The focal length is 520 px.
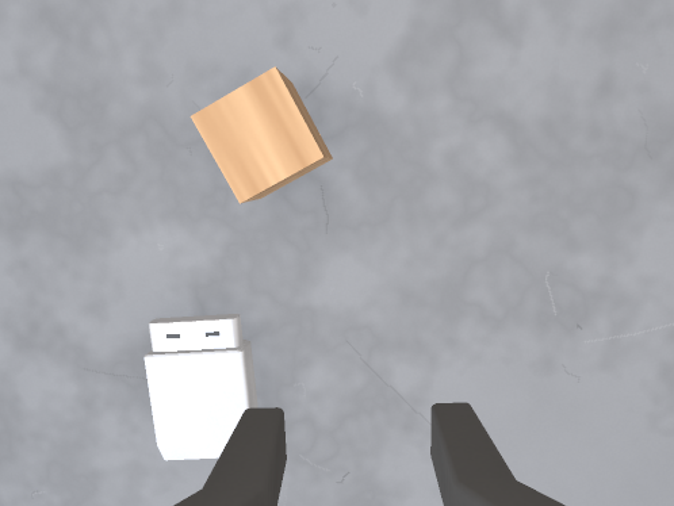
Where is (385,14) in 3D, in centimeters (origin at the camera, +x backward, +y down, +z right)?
(-16.9, -7.7, 1.6)

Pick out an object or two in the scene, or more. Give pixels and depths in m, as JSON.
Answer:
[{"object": "plug", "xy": [198, 383], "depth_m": 0.182}, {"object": "cube", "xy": [261, 135], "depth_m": 0.151}]

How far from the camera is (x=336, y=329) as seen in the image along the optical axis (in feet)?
0.615

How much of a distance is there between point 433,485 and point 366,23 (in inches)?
6.50

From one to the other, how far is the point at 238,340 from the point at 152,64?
0.098 metres

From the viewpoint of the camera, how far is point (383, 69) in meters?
0.172

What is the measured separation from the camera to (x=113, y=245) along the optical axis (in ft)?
0.623

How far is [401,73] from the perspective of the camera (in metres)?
0.172

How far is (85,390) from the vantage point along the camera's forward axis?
0.200 m

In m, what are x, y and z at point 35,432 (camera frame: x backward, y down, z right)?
(-0.204, 0.069, -0.115)

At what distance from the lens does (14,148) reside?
18.7 cm

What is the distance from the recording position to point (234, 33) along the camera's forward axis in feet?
0.572

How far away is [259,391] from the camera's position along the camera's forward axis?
19.4cm
